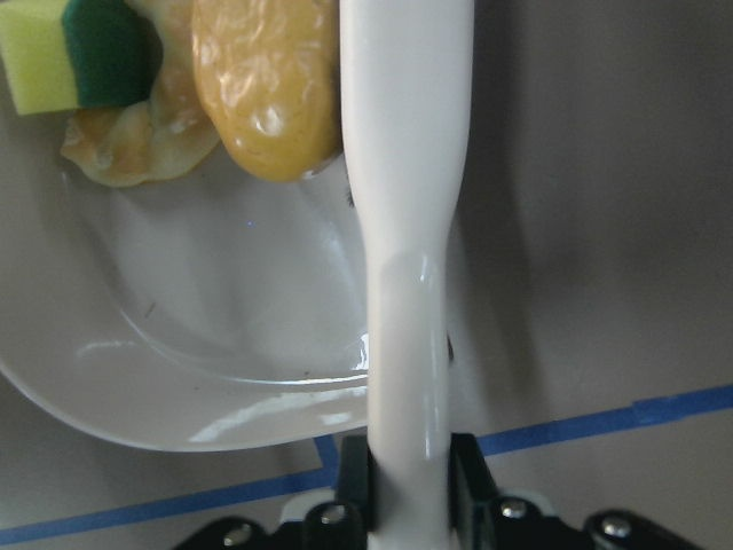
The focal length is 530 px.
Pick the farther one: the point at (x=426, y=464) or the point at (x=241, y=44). the point at (x=241, y=44)
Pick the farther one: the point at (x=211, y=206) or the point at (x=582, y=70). the point at (x=211, y=206)
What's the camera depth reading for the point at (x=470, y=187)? about 0.222 m
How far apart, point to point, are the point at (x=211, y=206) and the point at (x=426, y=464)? about 0.156 m
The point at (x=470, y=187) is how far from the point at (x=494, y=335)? about 0.065 m
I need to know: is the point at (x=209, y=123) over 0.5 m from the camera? no
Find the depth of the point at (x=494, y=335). about 0.232 m
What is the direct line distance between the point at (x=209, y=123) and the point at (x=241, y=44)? about 0.055 m
